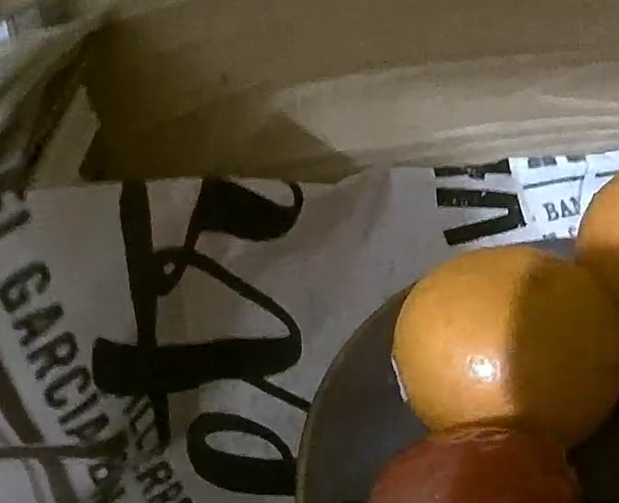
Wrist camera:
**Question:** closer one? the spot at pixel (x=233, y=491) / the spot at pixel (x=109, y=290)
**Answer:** the spot at pixel (x=109, y=290)

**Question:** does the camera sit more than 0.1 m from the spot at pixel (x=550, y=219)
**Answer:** yes

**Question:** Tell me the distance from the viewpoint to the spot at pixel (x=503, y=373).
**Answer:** 0.122 m

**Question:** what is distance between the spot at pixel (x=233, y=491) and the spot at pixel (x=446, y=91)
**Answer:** 0.172 m

